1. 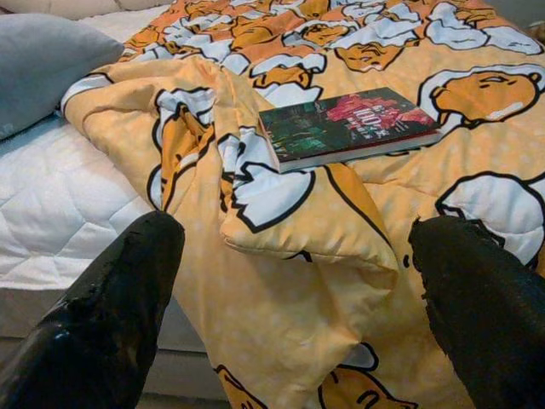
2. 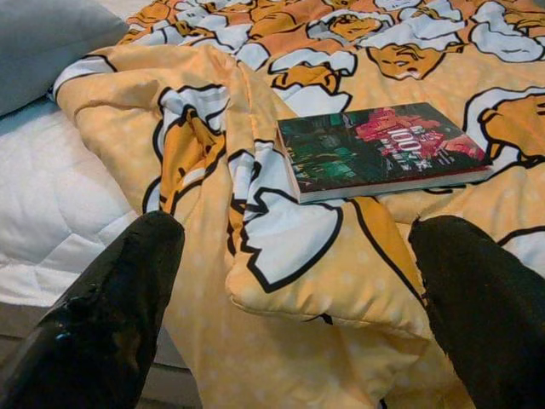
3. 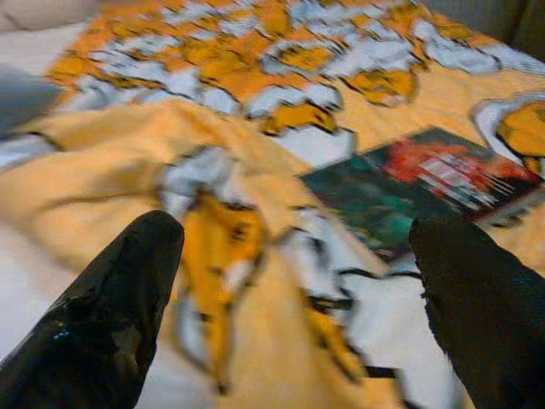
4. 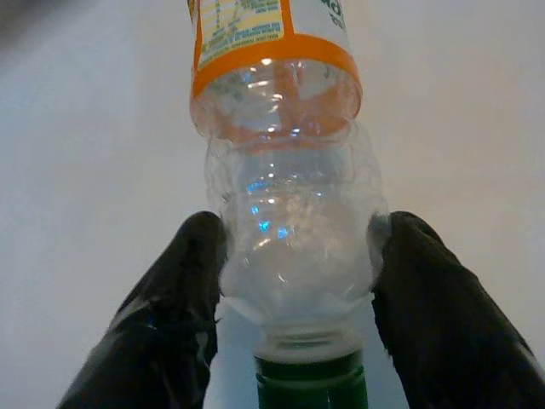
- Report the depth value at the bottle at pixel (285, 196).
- About 88 mm
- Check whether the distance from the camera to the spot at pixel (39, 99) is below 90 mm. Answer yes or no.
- No
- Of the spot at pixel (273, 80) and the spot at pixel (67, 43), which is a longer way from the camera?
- The spot at pixel (67, 43)
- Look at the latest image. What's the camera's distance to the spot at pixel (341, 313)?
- About 82 mm
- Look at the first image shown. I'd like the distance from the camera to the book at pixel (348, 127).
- About 422 mm
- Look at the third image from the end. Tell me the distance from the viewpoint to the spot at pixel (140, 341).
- About 70 mm
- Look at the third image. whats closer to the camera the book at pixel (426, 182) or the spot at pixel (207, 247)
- The spot at pixel (207, 247)
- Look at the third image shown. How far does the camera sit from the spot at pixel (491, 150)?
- About 356 mm
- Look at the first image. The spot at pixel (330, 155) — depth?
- About 385 mm
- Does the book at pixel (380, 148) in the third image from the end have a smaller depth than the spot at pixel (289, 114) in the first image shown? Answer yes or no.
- Yes
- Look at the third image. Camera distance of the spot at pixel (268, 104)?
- About 486 mm
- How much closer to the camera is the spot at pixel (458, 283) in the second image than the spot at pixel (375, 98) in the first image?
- 393 mm
